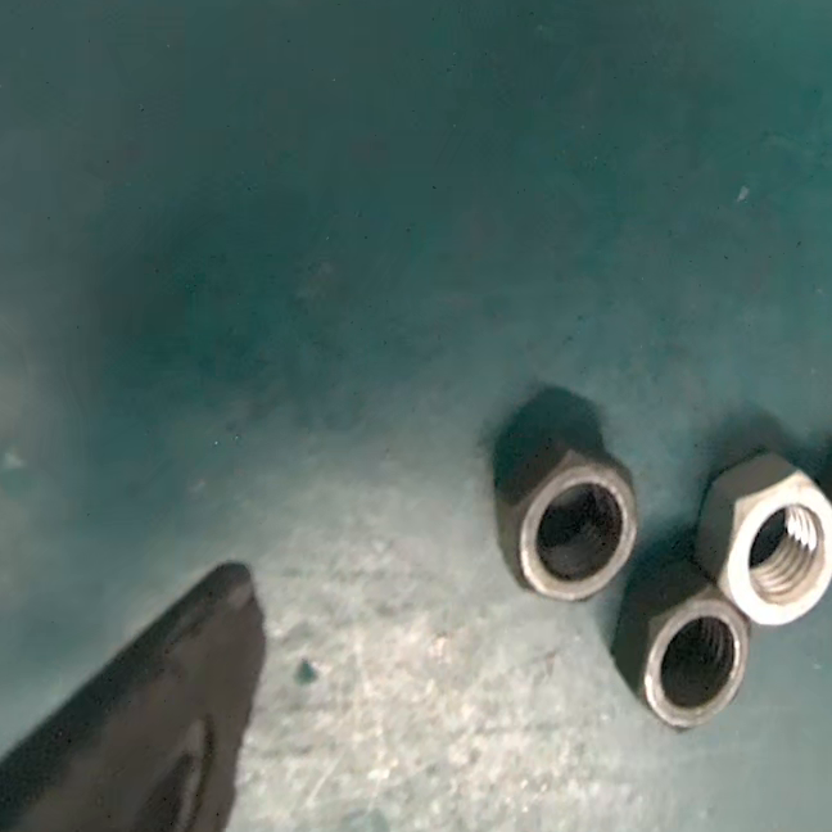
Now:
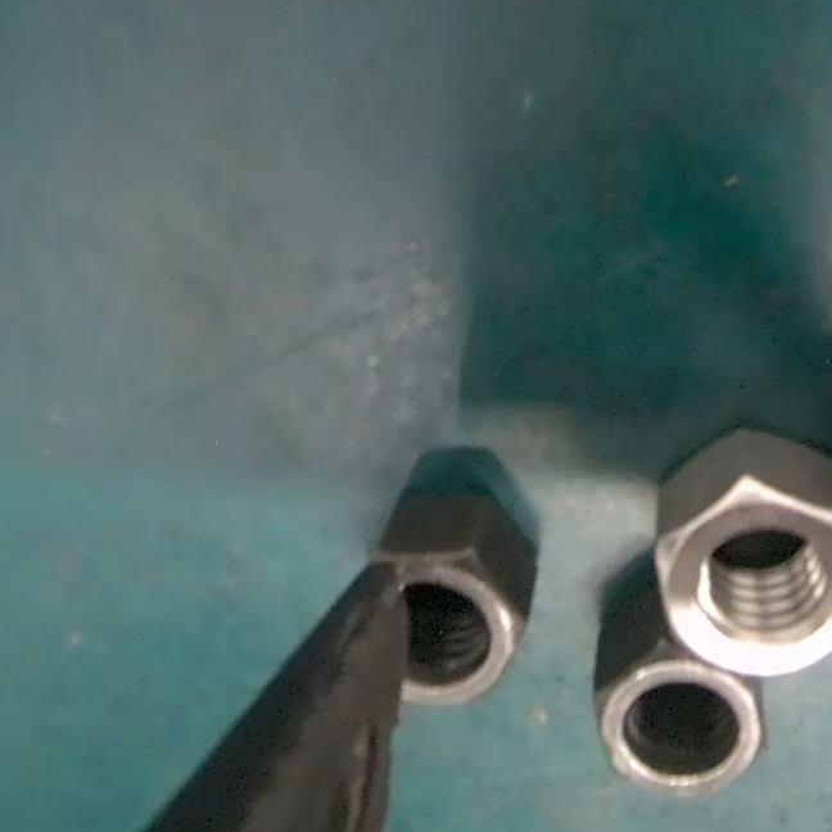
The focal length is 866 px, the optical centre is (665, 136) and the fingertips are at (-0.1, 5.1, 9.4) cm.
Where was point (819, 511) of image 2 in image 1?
[830, 507]
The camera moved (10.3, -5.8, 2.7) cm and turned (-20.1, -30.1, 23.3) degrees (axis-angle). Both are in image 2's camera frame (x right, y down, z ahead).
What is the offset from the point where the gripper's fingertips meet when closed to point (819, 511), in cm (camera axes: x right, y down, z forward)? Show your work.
In image 1: (830, 507)
Lens distortion: small
Corrected for the turn = (830, 507) rotated by (20.1, 30.1, -23.3) degrees = (1484, 22)
Shift in x = 1484 − 819 = 665 px
Pixels from centre = 1484 − 665 = 819 px
Depth = (focal length × move right − pixels from centre × move ahead) ÷ shift = (866 × 10.3 − 819 × 2.7) ÷ 665 = (8919.8 − 2211.3) ÷ 665 = 6708.5 ÷ 665 = 10.1 cm
Right of the camera ≈ 1.8 cm
Down from the camera ≈ 4.1 cm
Offset = (right, down, depth) − fingertips = (1.8, 4.1, 10.1) − (-0.1, 5.1, 9.4) = (1.9, -1.0, 0.7) cm
If I closed now, would that point be between the fingertips? maybe
